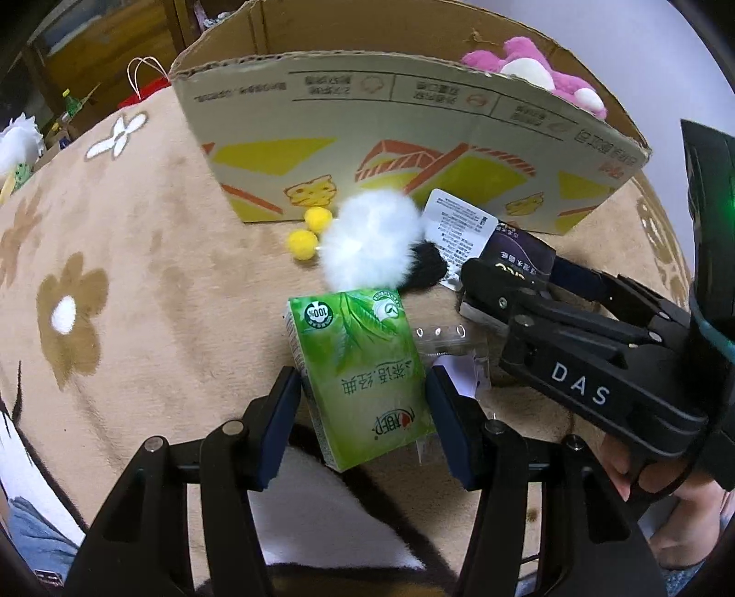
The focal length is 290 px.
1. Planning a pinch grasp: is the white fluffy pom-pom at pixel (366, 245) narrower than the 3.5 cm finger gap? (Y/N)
N.
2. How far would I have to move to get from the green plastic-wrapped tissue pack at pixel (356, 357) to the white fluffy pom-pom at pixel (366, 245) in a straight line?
Around 4.8 cm.
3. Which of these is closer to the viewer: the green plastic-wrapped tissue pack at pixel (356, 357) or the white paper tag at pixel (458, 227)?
The green plastic-wrapped tissue pack.
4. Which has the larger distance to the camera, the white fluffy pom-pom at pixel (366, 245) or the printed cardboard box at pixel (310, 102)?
The white fluffy pom-pom.
